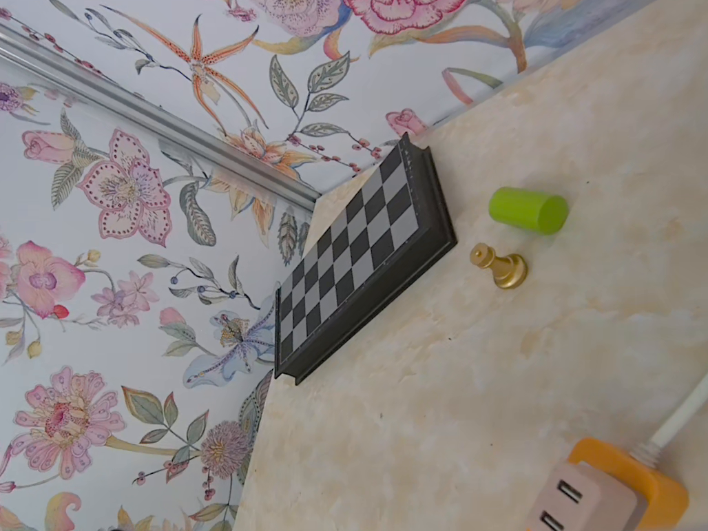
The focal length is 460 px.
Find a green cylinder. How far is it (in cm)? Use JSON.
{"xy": [522, 208], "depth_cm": 37.5}
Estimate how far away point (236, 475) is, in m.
0.813
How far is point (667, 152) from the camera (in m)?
0.316
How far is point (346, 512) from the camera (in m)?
0.504
